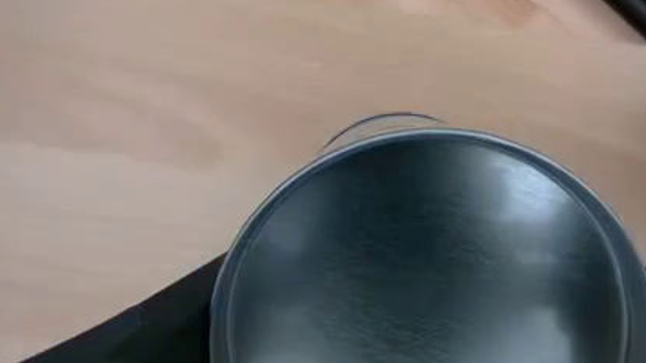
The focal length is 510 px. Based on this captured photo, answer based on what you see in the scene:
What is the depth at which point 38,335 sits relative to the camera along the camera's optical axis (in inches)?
8.57

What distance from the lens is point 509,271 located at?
0.250 feet

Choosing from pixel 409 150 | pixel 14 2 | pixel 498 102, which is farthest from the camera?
pixel 14 2

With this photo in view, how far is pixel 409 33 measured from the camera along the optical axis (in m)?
0.214

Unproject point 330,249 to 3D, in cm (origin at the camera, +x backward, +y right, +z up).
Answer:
(-7.8, 0.1, -1.0)

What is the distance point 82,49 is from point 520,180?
0.212 metres

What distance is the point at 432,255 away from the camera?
77 mm

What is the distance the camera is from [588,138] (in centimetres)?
20.0

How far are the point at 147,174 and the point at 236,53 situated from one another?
6.3 cm

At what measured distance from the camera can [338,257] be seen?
78mm

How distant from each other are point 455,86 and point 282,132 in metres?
0.076

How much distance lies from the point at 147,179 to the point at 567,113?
177 mm

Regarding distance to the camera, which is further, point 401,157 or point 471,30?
point 471,30

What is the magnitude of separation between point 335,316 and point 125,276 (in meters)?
0.160

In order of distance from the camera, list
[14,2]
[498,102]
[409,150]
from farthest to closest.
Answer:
1. [14,2]
2. [498,102]
3. [409,150]

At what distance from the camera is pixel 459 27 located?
0.696 feet

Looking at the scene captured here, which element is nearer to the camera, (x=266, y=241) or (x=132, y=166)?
(x=266, y=241)

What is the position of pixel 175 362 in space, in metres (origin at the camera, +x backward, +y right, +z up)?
(-0.068, -0.019, -0.024)

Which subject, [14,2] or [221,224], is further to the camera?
[14,2]

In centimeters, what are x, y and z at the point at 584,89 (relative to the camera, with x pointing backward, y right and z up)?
(-20.3, 11.0, 3.8)

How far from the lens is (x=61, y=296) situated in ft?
0.716

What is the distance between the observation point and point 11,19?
0.234 meters
